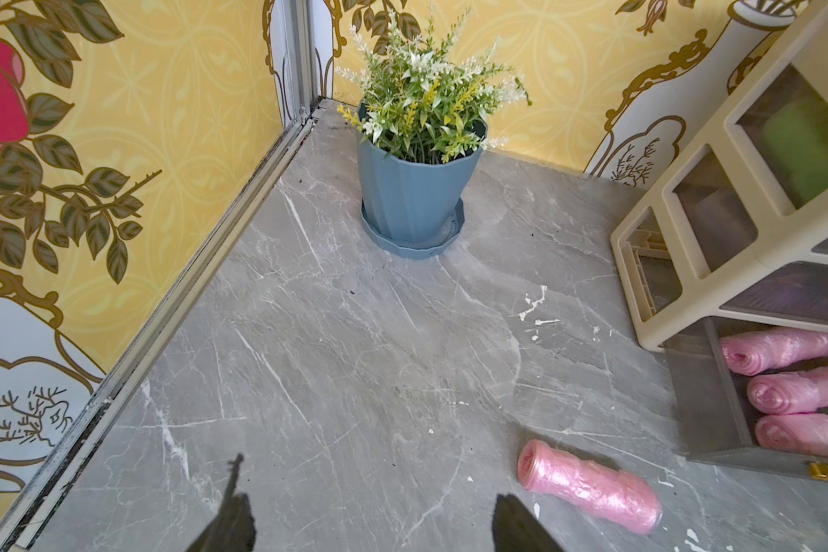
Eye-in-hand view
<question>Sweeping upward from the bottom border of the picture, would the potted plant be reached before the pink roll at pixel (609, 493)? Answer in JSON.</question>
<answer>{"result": "no"}</answer>
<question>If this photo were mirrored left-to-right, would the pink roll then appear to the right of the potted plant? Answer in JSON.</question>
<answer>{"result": "no"}</answer>
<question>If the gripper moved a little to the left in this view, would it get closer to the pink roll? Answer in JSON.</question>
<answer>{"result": "no"}</answer>
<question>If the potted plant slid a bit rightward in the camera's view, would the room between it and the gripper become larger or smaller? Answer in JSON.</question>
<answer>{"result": "larger"}</answer>
